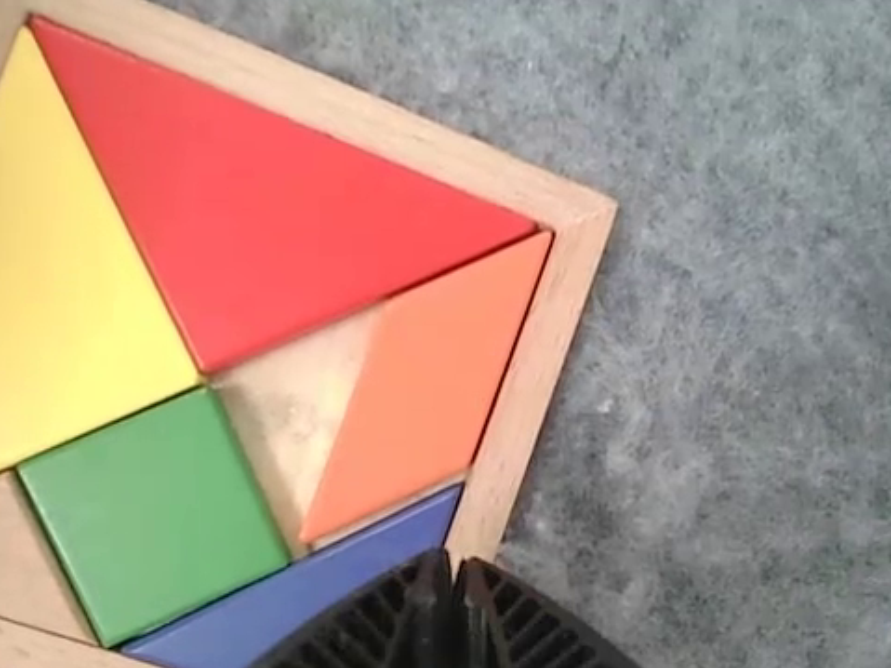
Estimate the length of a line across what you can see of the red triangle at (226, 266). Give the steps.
Physical size ≈ 4.6 cm
Opposite edges: (191, 353), (288, 119)
Size in the image = √((288 − 191)² + (353 − 119)²) = 253 px
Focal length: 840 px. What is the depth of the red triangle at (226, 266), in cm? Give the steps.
Distance from the camera = focal length × physical size ÷ size in the image = 840 × 4.6 ÷ 253 = 15.3 cm
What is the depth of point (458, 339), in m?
0.16
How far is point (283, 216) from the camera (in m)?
0.15
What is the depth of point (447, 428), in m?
0.16
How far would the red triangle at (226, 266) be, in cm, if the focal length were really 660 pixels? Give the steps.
Distance from the camera = focal length × physical size ÷ size in the image = 660 × 4.6 ÷ 253 = 12.0 cm
